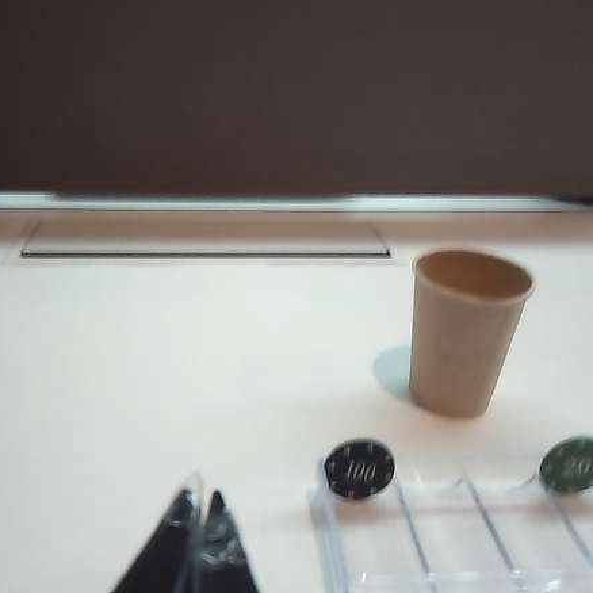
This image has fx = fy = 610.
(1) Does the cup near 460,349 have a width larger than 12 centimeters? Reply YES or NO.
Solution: NO.
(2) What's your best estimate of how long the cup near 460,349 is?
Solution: 11.0 centimeters.
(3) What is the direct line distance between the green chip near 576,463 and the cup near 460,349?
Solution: 8.4 centimeters.
